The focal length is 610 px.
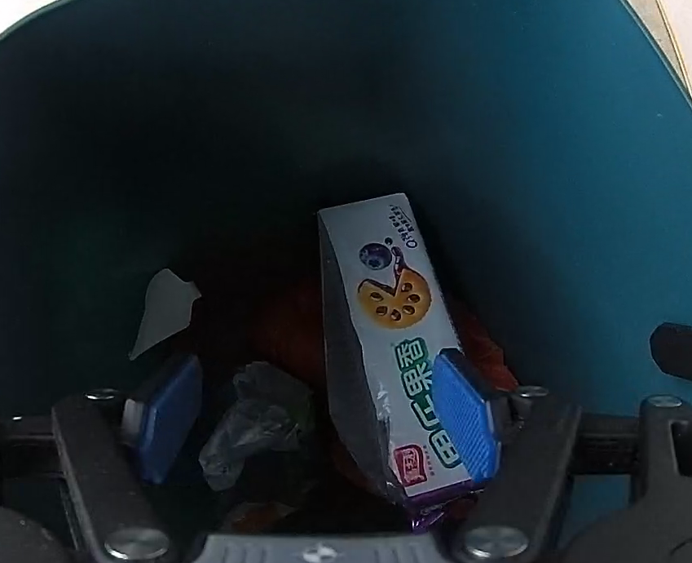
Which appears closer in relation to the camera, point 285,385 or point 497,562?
point 497,562

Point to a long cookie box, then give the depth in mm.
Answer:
(394, 326), 340 mm

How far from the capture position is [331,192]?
1.162 ft

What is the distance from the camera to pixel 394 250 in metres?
0.361

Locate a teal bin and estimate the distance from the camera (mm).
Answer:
(608, 99), 203 mm

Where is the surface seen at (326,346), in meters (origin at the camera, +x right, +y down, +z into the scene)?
(-0.011, 0.038, 0.358)

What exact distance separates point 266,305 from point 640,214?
25.3cm

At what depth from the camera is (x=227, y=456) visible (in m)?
0.336

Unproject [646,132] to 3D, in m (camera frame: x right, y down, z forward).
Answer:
(0.107, -0.050, 0.194)

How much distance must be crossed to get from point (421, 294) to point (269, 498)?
6.04 inches

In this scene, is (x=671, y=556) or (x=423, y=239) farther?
(x=423, y=239)

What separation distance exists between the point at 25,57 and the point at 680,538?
0.627 ft

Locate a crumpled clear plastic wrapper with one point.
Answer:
[250, 423]

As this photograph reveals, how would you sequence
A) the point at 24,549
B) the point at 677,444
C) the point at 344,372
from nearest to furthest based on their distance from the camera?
the point at 24,549
the point at 677,444
the point at 344,372

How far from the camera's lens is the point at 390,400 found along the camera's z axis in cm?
32.1

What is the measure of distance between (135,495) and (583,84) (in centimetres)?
20.7

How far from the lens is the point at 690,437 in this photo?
3.33 inches

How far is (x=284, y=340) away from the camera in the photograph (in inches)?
15.14

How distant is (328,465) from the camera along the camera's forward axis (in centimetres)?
36.0

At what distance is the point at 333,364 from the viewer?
1.144 feet
